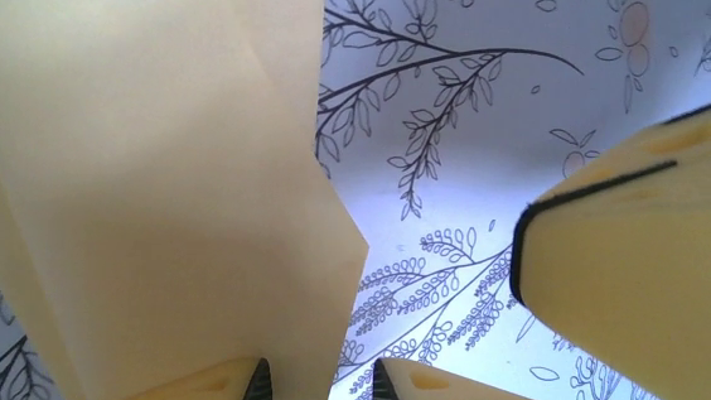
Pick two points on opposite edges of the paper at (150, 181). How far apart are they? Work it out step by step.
Physical size ≈ 4.6 cm
Opposite edges: (21, 233), (298, 123)
Apparent size = sqrt((298 - 21)^2 + (233 - 123)^2) = 298 px
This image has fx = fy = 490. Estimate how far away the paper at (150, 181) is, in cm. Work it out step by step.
Depth = focal length * physical size / apparent size = 490 * 4.6 / 298 = 7.6 cm
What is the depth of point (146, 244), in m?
0.08
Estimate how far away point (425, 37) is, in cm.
10.0
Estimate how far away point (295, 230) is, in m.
0.09
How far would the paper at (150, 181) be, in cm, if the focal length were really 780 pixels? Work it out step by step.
Depth = focal length * physical size / apparent size = 780 * 4.6 / 298 = 12.0 cm
